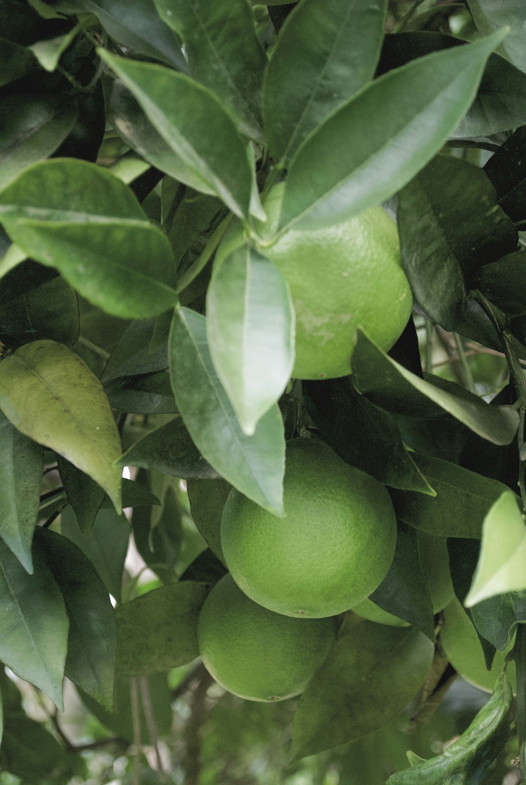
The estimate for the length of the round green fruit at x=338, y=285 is 0.070 m.
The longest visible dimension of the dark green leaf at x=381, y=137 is 0.091 m.
